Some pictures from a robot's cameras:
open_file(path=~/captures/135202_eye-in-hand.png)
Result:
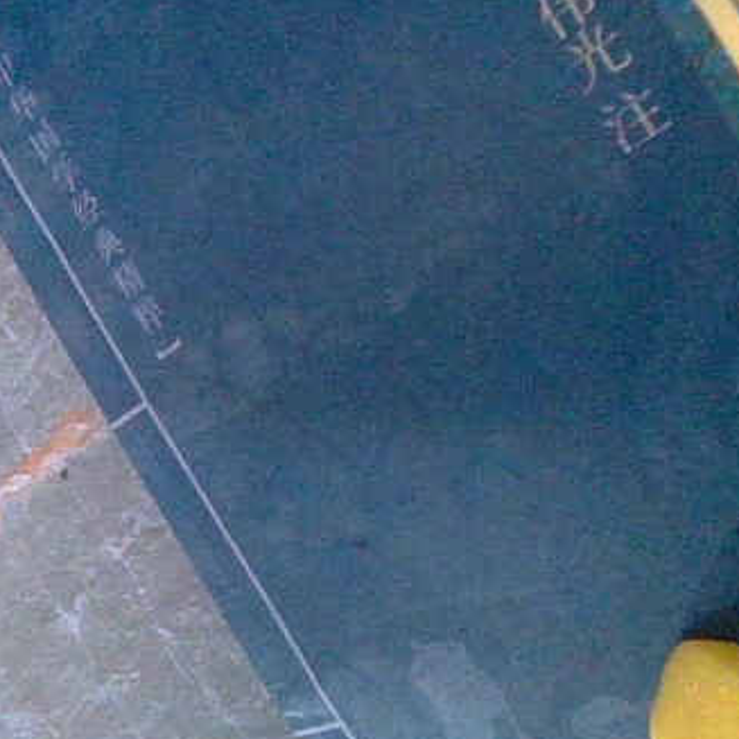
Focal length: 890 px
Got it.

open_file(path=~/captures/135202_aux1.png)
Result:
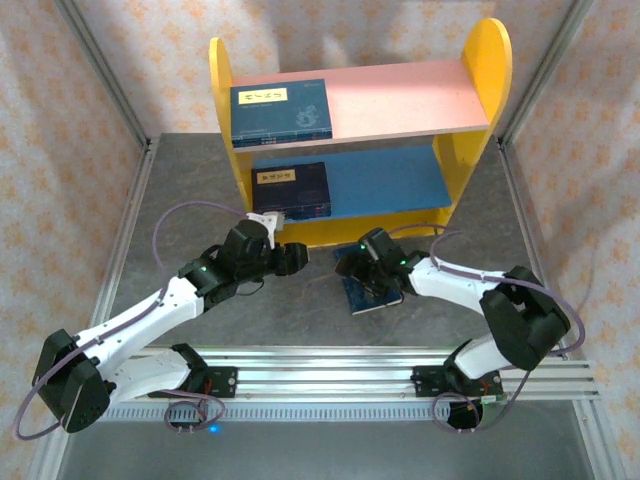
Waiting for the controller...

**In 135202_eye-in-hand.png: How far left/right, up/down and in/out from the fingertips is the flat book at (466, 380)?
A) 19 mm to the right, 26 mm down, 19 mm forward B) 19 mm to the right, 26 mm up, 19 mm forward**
B)

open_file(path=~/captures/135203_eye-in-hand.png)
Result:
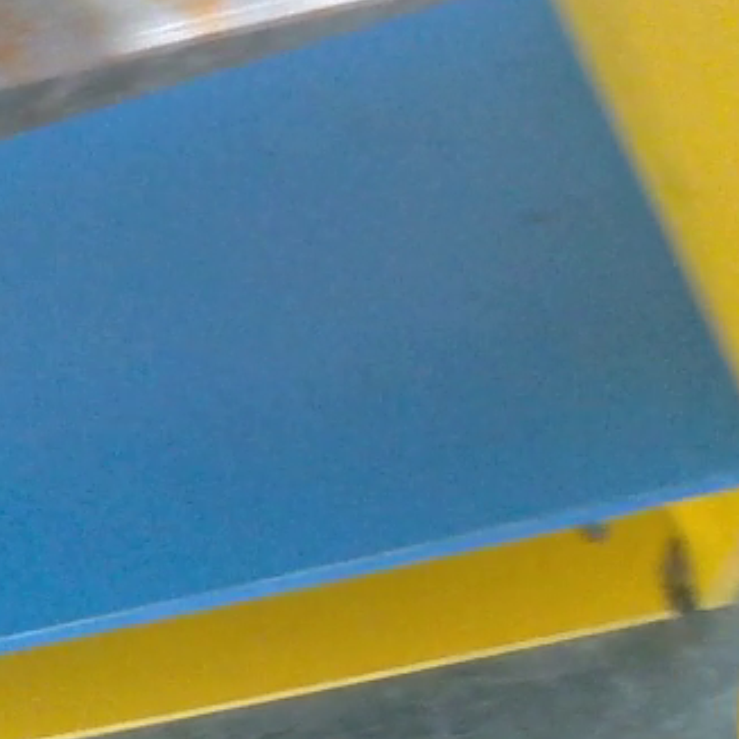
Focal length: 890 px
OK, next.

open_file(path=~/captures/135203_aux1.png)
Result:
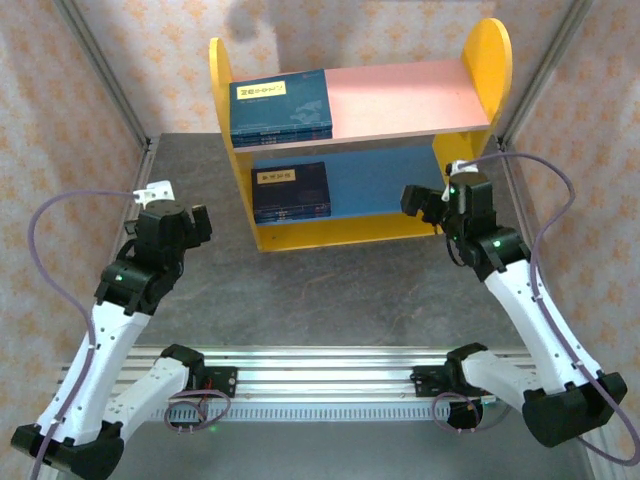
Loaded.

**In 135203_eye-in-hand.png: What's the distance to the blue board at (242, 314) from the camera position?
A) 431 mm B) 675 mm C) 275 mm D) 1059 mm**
C)

